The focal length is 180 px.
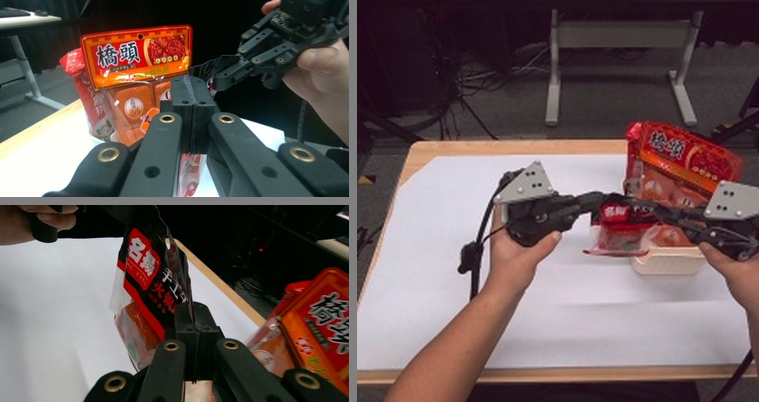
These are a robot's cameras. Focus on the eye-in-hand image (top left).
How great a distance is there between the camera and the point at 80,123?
438 millimetres

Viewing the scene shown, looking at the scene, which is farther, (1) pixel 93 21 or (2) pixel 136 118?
(1) pixel 93 21

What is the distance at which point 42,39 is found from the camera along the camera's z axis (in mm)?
1925

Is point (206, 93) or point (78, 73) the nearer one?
point (206, 93)

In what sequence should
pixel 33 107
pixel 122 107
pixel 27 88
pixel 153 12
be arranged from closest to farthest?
pixel 122 107 → pixel 153 12 → pixel 33 107 → pixel 27 88

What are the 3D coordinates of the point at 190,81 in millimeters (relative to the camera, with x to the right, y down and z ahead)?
(11, -11, 117)

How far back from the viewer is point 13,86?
1.772m

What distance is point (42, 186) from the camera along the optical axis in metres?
0.298

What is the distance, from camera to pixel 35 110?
148.0 cm

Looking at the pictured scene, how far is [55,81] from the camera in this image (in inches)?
75.05

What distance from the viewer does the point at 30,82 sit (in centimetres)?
147.6

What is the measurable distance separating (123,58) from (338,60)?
0.893ft

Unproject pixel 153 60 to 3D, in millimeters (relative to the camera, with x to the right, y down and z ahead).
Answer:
(-35, -66, 311)

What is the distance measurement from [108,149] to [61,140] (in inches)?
15.80

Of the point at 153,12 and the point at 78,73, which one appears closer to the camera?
the point at 78,73

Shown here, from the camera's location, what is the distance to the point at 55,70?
84.57 inches

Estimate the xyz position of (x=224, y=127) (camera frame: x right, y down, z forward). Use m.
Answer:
(0.020, 0.012, 0.072)

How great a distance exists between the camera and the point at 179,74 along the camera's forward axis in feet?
1.105

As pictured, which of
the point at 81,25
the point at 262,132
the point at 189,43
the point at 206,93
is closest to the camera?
the point at 206,93

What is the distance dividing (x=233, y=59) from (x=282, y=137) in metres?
0.352

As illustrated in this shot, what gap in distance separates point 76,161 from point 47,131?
128mm

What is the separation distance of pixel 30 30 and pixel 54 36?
120.0 cm

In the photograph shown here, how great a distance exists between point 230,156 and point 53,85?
2.168m
